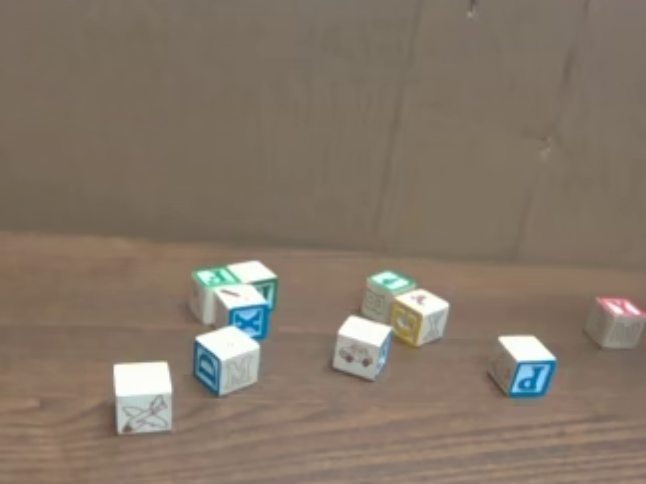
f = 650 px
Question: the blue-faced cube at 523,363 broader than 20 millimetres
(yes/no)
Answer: yes

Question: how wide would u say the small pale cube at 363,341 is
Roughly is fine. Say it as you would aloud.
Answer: thirty-five millimetres

